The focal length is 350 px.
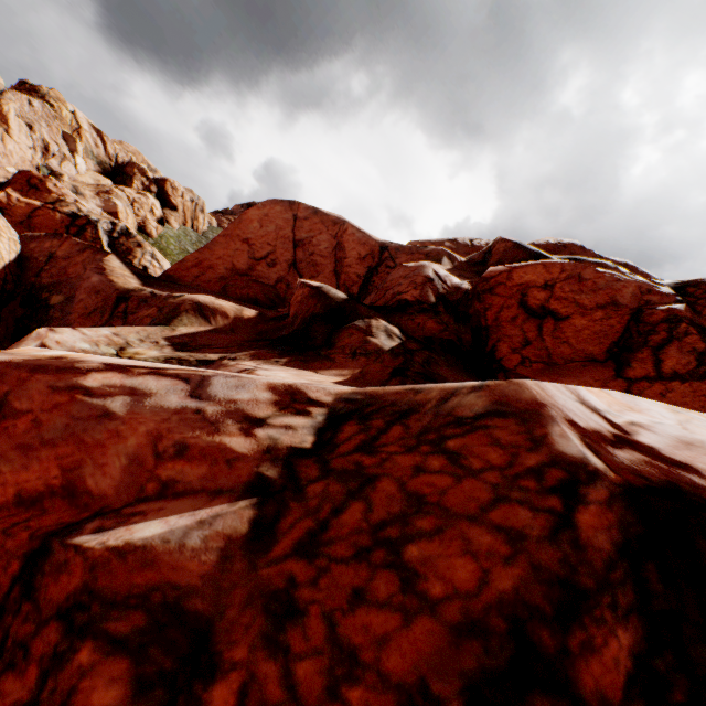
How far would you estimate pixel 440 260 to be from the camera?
22.4 m

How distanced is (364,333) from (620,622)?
34.6 ft

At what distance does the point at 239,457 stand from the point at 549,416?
3636 mm

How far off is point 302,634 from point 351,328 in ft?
35.4

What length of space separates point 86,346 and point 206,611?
10122mm

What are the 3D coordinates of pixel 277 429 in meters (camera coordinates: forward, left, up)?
(4.80, 1.03, -1.04)

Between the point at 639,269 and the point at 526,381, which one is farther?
the point at 639,269

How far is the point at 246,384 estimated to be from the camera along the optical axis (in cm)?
549

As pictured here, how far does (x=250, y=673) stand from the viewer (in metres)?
2.71

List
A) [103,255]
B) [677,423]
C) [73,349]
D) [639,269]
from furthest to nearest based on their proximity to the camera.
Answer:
[639,269], [103,255], [73,349], [677,423]

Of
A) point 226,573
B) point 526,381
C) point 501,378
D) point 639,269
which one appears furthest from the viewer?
point 639,269

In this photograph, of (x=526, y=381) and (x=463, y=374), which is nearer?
(x=526, y=381)

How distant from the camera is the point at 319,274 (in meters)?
25.4

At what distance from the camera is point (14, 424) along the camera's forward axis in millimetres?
4426

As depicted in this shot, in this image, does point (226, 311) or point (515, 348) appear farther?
point (226, 311)

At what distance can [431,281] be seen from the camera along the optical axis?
17484 mm

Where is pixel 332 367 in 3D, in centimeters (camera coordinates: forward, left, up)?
(1127, 65, -48)

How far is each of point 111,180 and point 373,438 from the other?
60.7 m

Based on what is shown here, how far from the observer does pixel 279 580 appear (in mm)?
3250

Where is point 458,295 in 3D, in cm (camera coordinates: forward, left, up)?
(1758, -525, 288)

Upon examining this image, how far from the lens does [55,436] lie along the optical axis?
436cm

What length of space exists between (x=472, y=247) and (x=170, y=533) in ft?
110

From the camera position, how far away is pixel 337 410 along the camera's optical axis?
5.36 m
